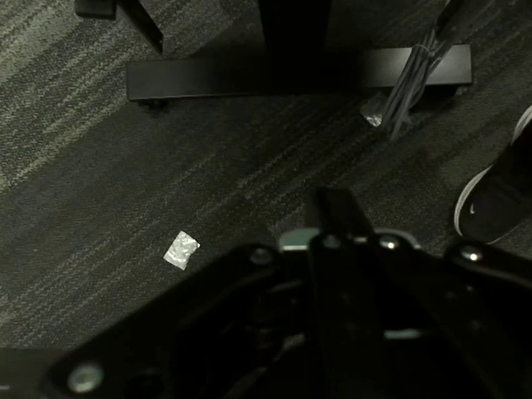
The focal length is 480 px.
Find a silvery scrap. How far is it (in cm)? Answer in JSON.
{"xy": [182, 250], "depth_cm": 95.0}
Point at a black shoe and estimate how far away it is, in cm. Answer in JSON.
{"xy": [505, 201], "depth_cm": 85.4}
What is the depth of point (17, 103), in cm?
97.3
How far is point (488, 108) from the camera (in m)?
0.91
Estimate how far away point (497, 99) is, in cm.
90.4
